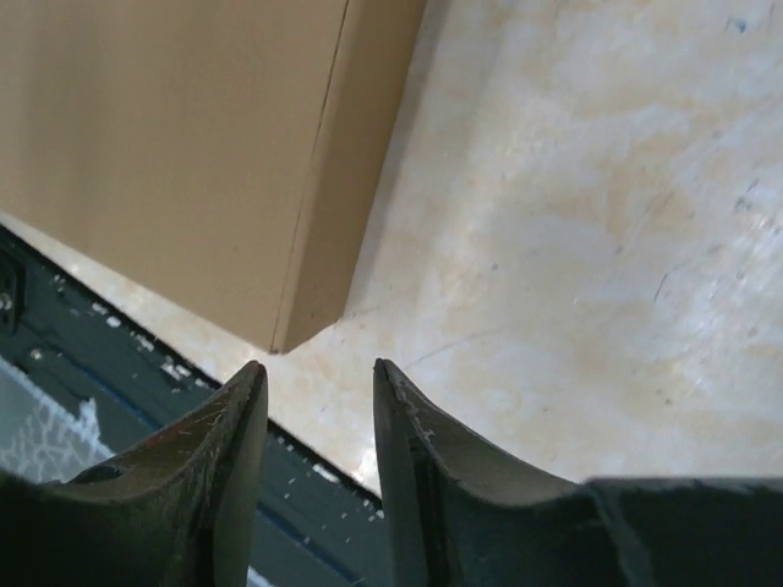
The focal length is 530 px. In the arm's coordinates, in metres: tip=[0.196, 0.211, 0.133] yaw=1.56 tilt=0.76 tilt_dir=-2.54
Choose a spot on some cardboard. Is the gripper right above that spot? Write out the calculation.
Cardboard: at (170, 125)
Going straight down, the gripper lands at: (446, 280)
Gap right in the image: about -0.108 m
Gap up in the image: about 0.070 m
Image right, in the arm's axes = (cos(yaw), sin(yaw)) = (cos(1.56), sin(1.56)) = (0.011, 1.000)
Image up, in the arm's axes = (-sin(yaw), cos(yaw)) = (-1.000, 0.011)
Move = gap right * image right + gap up * image up = -0.108 * (0.011, 1.000) + 0.070 * (-1.000, 0.011) = (-0.071, -0.107) m
New position = tip + move = (0.196, 0.211) + (-0.071, -0.107) = (0.125, 0.104) m
Length of the move = sqrt((-0.071)^2 + (-0.107)^2) = 0.128 m
Lined up (within 0.02 m)? 0.128 >= 0.02, so no
